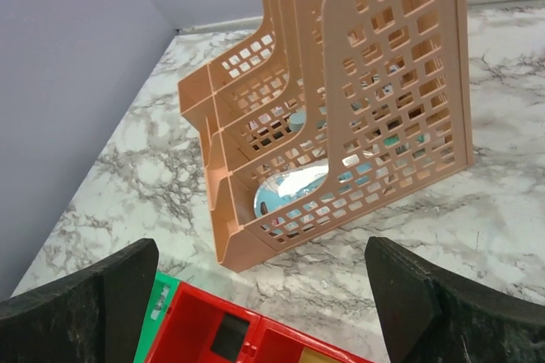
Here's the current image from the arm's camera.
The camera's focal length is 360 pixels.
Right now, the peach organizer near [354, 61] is 16.7 cm from the gripper tips.
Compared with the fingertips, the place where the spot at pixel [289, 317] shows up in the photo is lower.
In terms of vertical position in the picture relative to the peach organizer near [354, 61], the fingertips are further down.
